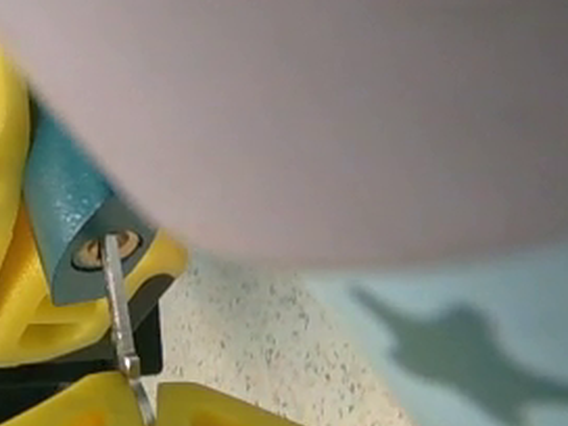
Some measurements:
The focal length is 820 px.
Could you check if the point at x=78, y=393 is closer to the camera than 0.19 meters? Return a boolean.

true

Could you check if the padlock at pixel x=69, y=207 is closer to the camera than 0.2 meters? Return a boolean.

true

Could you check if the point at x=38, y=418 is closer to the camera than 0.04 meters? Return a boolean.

false

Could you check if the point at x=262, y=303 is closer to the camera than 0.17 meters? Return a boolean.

false

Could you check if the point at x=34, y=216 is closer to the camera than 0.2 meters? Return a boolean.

true

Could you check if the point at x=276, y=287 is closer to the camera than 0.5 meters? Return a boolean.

true

